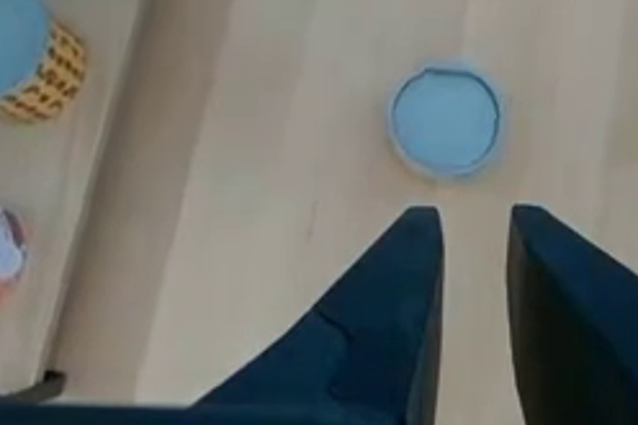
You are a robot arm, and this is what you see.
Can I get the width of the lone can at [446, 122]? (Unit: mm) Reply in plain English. It measures about 64 millimeters.
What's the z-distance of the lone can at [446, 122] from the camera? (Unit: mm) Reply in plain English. The camera is 468 millimeters from the lone can at [446, 122].
